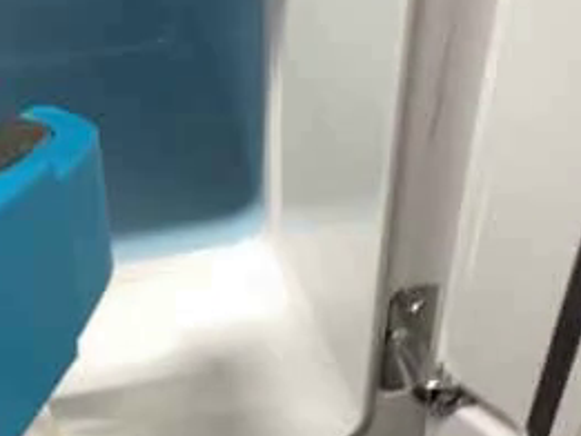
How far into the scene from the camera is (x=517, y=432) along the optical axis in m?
0.214

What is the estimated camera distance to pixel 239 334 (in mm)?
273

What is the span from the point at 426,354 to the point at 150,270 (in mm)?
99

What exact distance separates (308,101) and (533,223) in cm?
7.3

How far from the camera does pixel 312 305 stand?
260 mm

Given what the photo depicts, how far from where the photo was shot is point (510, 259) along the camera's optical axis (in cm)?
19.6

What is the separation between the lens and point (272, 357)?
0.874 feet

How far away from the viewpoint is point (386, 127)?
20.2cm

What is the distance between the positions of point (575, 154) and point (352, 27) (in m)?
0.056

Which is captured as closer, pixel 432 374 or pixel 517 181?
pixel 517 181

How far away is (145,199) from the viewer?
0.309 meters

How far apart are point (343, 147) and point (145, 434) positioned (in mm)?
91

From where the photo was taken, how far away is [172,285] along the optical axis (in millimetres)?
286

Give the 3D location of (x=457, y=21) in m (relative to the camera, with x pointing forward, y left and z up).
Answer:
(0.182, -0.031, 0.036)

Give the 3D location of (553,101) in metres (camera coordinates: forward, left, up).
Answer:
(0.176, -0.047, 0.021)

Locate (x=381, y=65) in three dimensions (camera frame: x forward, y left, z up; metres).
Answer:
(0.197, -0.018, 0.030)

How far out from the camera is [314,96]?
23.5 cm

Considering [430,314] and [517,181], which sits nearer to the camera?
[517,181]

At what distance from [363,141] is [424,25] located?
0.117 feet

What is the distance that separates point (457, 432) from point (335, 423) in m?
0.036
